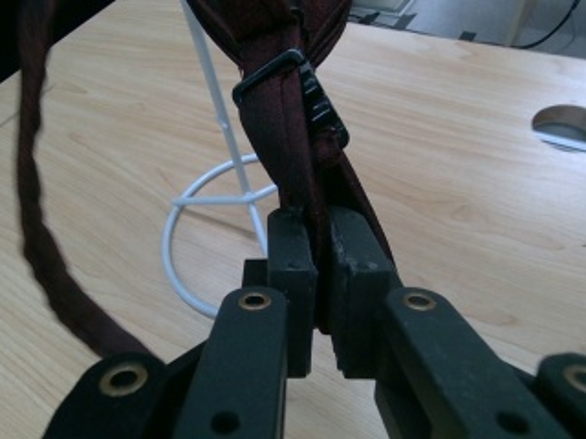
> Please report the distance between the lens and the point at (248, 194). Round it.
Around 25 centimetres
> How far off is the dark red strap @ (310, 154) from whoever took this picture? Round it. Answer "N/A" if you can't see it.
Around 10 centimetres
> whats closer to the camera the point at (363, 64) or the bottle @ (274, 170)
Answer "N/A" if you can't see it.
N/A
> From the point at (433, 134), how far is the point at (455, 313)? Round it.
Around 25 centimetres
